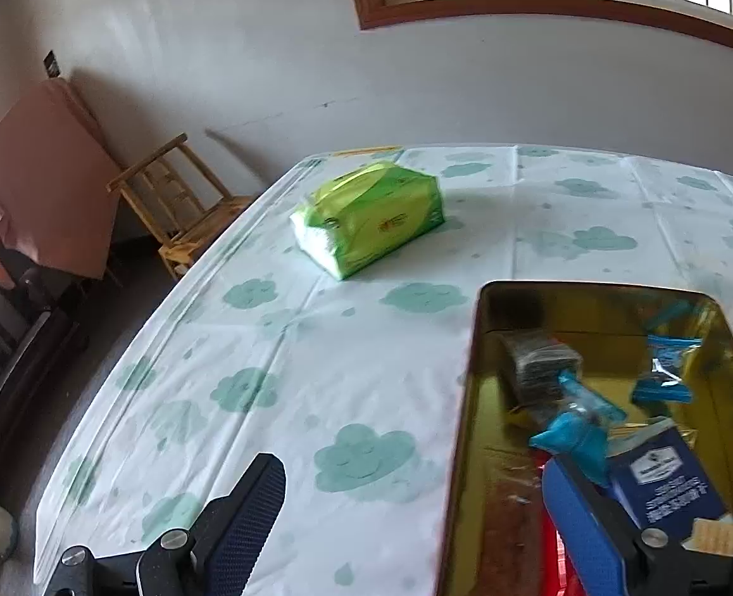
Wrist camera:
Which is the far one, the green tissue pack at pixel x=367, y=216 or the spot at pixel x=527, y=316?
the green tissue pack at pixel x=367, y=216

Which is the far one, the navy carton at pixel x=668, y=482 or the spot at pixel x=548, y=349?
the spot at pixel x=548, y=349

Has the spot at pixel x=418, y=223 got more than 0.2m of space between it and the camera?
yep

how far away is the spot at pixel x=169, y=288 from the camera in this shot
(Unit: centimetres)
174.4cm

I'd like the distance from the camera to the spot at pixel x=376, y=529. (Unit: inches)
7.5in

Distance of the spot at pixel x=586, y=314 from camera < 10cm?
nope

